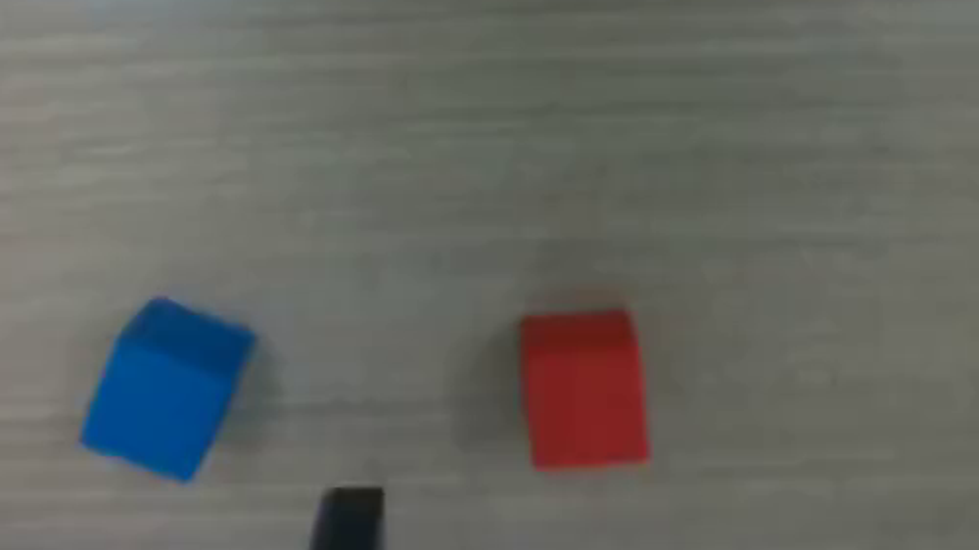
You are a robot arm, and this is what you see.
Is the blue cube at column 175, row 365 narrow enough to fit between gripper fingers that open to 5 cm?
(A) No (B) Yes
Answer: B
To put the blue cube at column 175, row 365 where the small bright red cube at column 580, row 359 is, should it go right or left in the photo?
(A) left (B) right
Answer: B
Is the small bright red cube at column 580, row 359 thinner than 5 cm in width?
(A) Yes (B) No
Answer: A
